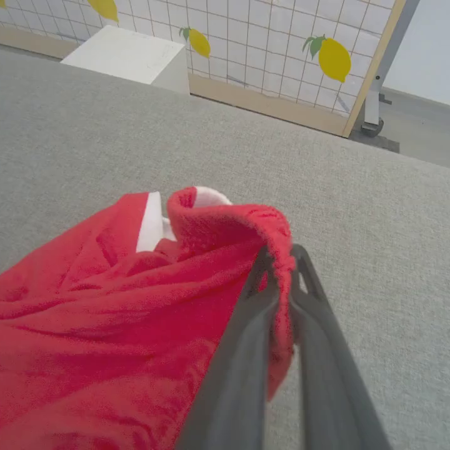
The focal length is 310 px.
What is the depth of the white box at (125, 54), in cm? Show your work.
Actual size ≈ 24.8 cm
Endpoints: (83, 43), (187, 70)
Size in the image = √((187 − 83)² + (70 − 43)²) = 107 px
Distance = focal length × actual size / size in the image = 310 × 24.8 / 107 = 71.9 cm
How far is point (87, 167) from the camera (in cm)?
24.7
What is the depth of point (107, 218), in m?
0.194
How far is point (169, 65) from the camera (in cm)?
72.1
